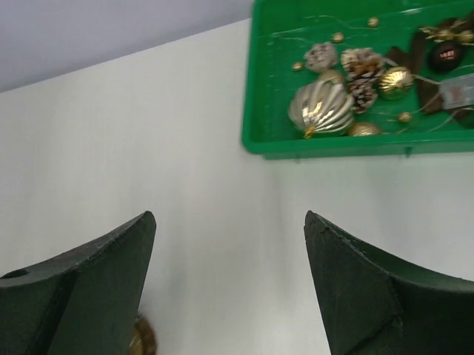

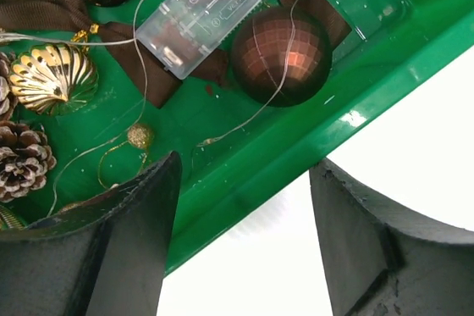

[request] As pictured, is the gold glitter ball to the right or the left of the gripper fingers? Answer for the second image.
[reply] left
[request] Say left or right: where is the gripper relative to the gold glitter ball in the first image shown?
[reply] left
